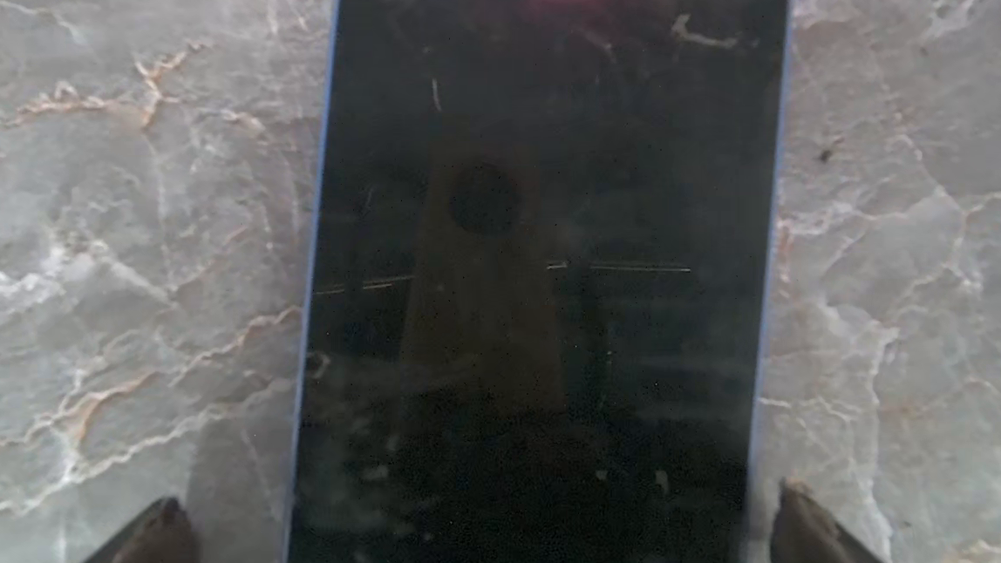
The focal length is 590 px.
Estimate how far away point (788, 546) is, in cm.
8.7
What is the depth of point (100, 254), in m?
0.099
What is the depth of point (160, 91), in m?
0.100
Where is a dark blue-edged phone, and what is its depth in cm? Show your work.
Pixel: (544, 255)
Edge pixels: (306, 302), (760, 344)
Span in the image = sqrt((760 - 306)^2 + (344 - 302)^2) = 456 px
Physical span ≈ 7.0 cm
Distance = focal length * physical span / span in the image = 590 * 7.0 / 456 = 9.1 cm
